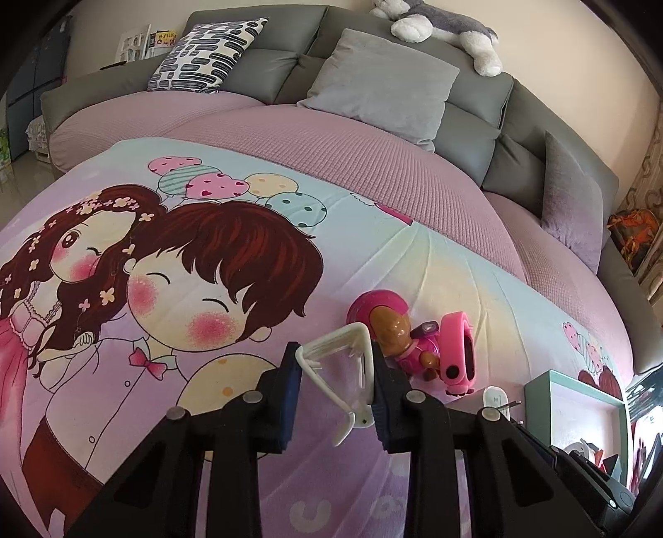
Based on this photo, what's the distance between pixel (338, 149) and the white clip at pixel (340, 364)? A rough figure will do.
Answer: 394 mm
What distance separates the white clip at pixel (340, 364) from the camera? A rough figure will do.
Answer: 127 mm
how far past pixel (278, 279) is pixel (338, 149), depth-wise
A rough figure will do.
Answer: 232 mm
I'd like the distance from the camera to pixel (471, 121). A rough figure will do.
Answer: 642 mm
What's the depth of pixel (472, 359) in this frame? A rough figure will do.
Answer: 159 mm
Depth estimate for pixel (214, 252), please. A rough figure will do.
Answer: 168 mm
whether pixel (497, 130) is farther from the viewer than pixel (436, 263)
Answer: yes
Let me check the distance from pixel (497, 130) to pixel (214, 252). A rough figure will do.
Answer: 1009 mm
